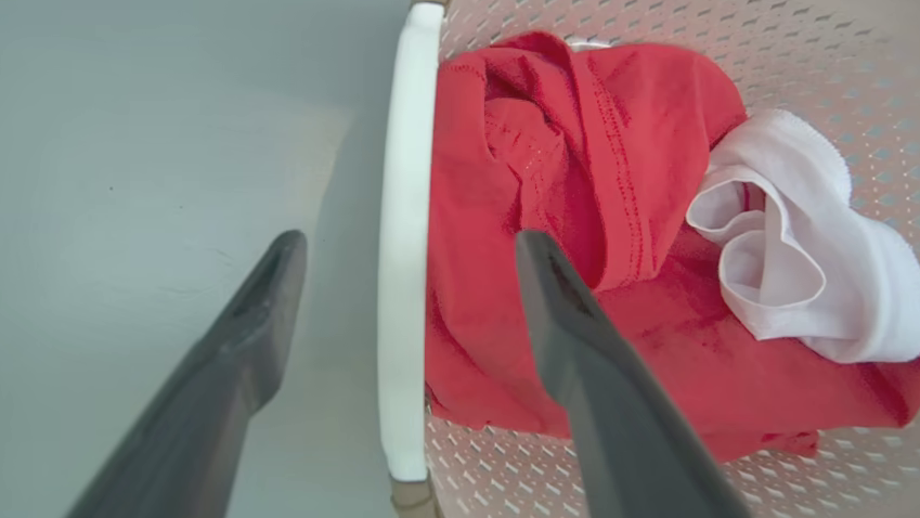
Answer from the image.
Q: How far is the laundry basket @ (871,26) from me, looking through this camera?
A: 21.3 centimetres
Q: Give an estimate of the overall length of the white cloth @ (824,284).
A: 10.8 centimetres
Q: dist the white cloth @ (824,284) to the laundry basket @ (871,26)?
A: 11.1 centimetres
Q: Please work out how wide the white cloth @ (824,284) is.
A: 5.8 centimetres
